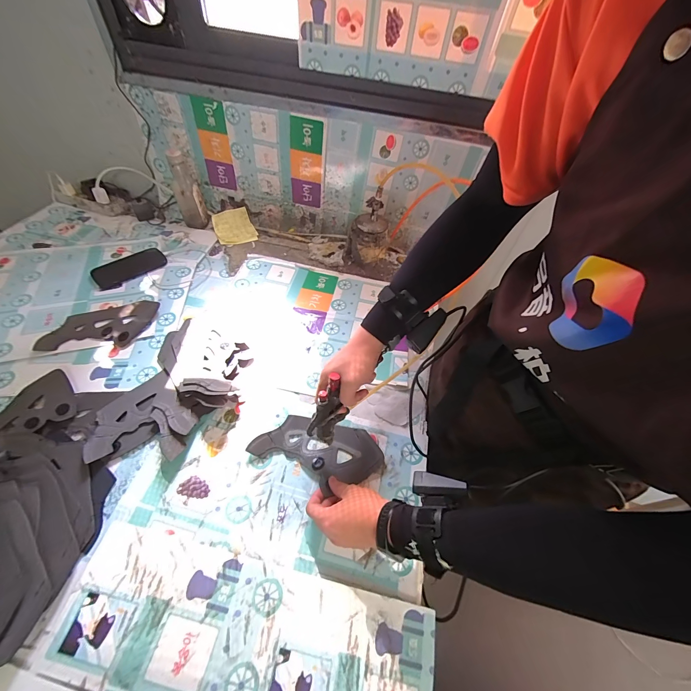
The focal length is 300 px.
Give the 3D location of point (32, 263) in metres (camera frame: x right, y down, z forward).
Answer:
(-0.837, -0.220, 0.792)

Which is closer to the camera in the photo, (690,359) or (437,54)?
(690,359)

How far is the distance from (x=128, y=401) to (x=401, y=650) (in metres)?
0.591

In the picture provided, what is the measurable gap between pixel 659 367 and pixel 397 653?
45.4cm

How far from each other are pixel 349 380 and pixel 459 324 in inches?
9.07

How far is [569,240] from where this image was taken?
24.8 centimetres

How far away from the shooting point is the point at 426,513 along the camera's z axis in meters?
0.347

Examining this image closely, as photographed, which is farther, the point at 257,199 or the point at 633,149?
the point at 257,199

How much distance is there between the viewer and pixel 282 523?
0.468m

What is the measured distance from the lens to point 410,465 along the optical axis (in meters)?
0.536

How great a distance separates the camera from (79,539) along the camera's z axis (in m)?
0.429

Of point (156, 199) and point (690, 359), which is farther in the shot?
point (156, 199)

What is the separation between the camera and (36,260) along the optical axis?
0.797 m

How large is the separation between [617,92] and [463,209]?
0.208 metres

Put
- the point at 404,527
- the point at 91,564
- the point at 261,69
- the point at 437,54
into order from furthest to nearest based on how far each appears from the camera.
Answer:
the point at 261,69 → the point at 437,54 → the point at 91,564 → the point at 404,527

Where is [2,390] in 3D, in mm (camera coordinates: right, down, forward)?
(-660, 87, 570)

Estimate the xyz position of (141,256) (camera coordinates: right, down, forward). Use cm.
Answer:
(-56.1, -24.5, 81.7)

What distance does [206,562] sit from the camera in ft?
1.384

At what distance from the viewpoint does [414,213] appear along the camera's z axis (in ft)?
2.803

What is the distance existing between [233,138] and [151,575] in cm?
98.1

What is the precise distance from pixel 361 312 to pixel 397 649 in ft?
2.004

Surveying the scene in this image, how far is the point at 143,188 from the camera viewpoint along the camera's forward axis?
1052 mm

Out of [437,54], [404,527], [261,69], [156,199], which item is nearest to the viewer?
[404,527]
